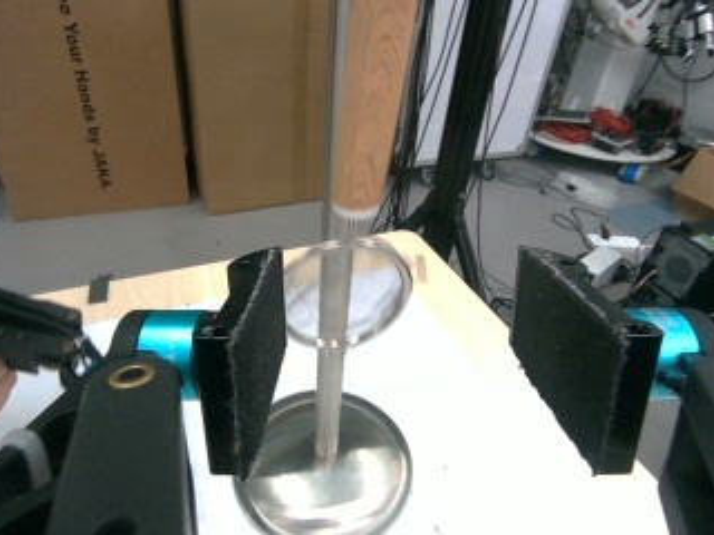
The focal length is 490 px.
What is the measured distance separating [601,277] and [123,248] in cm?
162.9

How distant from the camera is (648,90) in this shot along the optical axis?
325.4 centimetres

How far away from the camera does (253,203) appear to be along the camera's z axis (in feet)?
6.433

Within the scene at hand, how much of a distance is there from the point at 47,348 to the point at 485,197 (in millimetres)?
2251

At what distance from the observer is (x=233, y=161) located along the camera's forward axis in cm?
182.3

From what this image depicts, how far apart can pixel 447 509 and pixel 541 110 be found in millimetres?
2852

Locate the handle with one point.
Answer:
[375, 101]

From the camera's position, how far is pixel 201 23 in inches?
59.88

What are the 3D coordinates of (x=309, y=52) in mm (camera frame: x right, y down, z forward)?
(-172, -770, 1724)

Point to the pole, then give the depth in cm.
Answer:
(329, 335), 31.1 cm

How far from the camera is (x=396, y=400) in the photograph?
0.470 metres

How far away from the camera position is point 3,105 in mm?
1485

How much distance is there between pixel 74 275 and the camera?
1525 millimetres

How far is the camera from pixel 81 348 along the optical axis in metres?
0.281

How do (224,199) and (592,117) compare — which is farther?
(592,117)

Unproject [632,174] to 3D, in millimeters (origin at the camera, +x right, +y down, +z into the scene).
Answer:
(1510, -508, 2664)

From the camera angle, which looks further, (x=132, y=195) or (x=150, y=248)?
(x=132, y=195)

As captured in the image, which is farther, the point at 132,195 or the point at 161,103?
the point at 132,195

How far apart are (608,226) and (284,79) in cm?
156.6
